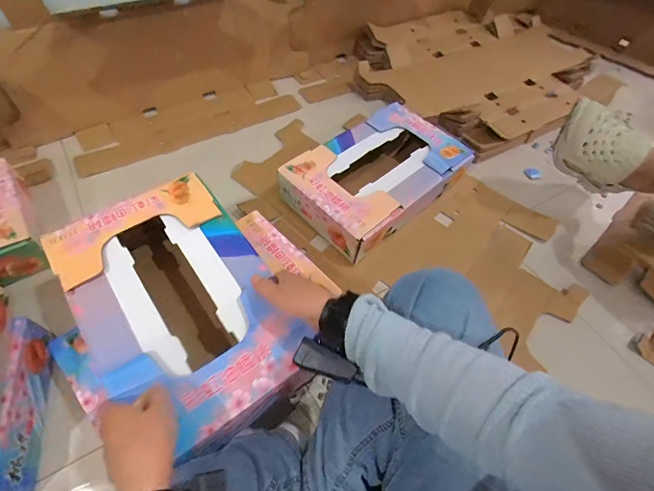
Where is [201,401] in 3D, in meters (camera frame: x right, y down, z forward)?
(-0.147, 0.182, 0.423)

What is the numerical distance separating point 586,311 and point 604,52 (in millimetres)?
979

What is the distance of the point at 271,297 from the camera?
1.469 feet

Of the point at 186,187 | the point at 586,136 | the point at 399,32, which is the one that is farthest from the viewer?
the point at 399,32

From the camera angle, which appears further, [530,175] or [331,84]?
[331,84]

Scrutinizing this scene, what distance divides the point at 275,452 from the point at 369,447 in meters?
0.125

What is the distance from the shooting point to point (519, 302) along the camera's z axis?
753 mm

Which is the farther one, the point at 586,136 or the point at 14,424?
the point at 586,136

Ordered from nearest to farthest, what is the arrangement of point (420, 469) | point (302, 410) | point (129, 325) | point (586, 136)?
point (420, 469), point (129, 325), point (302, 410), point (586, 136)

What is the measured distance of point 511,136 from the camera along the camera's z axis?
3.522 feet

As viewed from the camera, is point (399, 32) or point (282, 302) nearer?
point (282, 302)

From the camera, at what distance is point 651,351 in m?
0.695

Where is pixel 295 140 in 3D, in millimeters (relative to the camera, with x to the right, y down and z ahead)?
(-87, -287, 989)

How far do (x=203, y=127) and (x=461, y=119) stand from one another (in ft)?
2.376

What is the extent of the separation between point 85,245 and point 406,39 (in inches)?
43.36

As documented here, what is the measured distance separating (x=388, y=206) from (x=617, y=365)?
531 millimetres

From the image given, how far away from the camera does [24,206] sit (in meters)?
0.716

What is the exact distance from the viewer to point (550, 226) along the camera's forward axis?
0.869m

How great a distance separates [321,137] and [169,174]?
41.8 centimetres

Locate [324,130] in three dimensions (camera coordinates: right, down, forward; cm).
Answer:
(-0.6, -33.0, 103.6)

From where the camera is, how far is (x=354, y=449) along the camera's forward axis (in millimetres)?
442

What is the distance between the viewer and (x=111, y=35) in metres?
0.858

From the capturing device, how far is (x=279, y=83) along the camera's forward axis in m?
1.122
